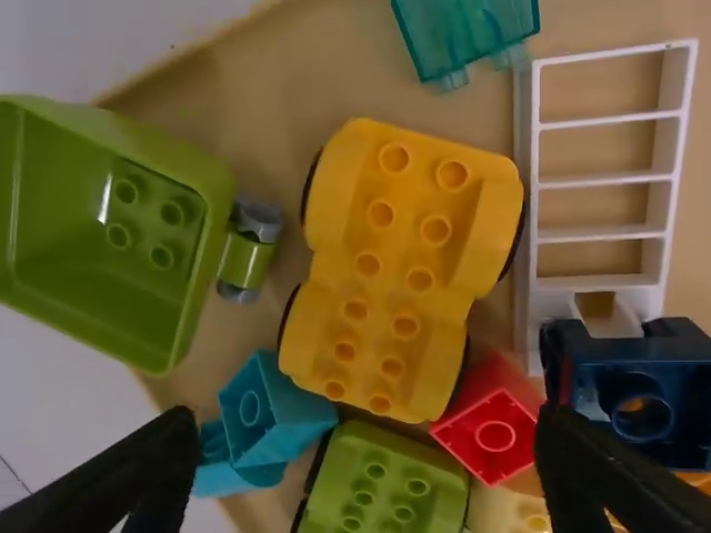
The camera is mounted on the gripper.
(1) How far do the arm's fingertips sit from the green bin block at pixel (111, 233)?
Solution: 10.2 cm
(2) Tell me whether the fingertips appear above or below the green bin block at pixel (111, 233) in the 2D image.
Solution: below
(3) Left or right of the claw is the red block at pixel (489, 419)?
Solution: right
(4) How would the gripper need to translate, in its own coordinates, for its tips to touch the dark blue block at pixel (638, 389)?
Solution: 6.4 cm to the right / 0.3 cm up / 0.8 cm forward
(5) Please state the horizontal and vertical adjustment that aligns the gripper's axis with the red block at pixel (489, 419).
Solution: 4.0 cm to the right / 3.3 cm down
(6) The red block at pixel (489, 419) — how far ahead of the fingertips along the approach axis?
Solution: 3.5 cm
